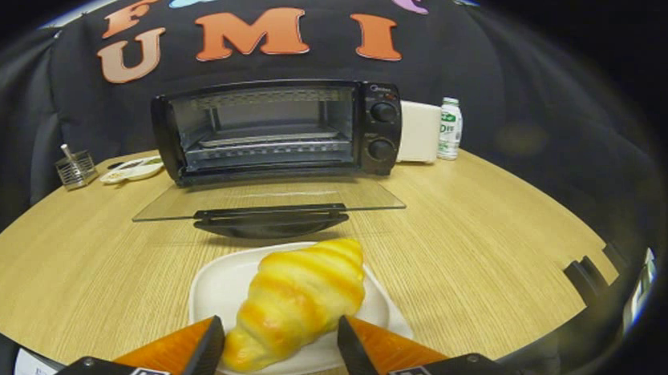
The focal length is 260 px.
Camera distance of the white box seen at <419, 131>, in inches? ~18.0 inches
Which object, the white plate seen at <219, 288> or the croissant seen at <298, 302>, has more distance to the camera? the white plate
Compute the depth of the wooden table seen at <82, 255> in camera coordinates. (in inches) ~7.4 inches
